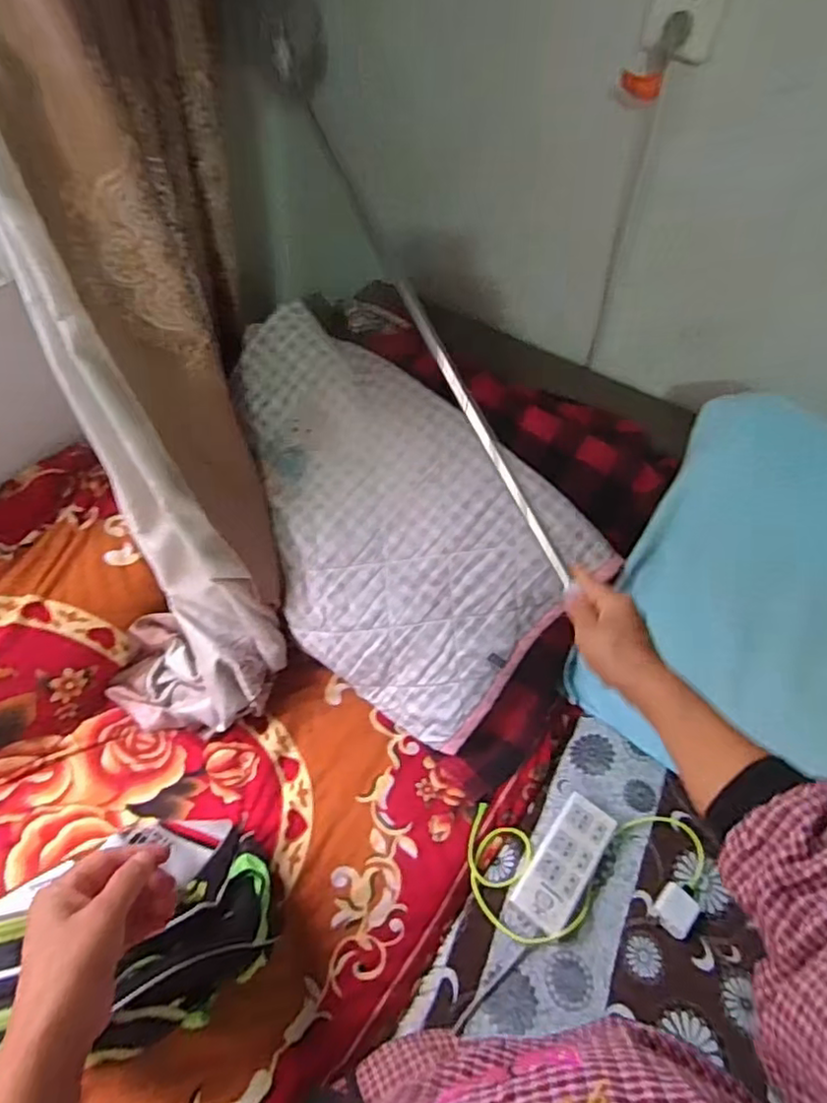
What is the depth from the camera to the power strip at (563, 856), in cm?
92.4
